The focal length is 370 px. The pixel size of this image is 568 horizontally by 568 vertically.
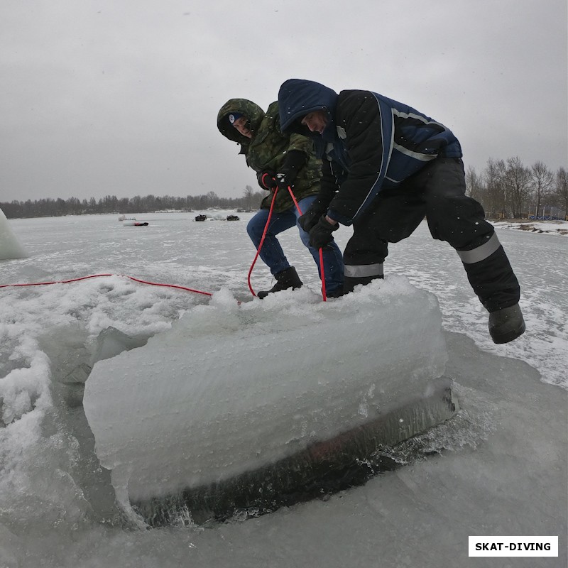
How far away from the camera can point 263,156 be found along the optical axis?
2775 millimetres

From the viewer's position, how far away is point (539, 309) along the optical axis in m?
2.53

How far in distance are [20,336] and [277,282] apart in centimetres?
173

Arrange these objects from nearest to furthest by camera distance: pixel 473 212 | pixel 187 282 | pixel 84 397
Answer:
pixel 84 397 < pixel 473 212 < pixel 187 282

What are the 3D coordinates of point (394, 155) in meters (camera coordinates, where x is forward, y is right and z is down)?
(1.65, 0.50, -0.58)

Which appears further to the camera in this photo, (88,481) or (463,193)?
(463,193)

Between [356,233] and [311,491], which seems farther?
[356,233]

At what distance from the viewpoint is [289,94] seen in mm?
1740

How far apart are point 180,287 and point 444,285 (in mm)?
2290

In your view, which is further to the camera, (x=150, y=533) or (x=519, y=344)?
(x=519, y=344)

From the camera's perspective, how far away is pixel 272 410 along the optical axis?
996mm

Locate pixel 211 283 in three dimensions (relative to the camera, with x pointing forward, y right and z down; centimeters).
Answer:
(344, -68, 0)

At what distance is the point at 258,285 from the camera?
350 centimetres

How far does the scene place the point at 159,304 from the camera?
250cm

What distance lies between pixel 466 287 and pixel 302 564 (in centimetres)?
289

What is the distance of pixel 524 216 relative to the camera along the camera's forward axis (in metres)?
37.7

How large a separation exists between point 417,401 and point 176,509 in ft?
2.59

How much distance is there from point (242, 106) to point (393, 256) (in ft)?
11.1

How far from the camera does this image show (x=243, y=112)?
2654mm

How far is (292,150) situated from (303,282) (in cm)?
128

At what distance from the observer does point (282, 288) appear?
9.58ft

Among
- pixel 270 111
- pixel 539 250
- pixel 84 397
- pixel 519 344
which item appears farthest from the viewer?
pixel 539 250

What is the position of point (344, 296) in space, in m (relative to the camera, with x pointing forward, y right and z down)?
(1.36, 0.22, 0.05)
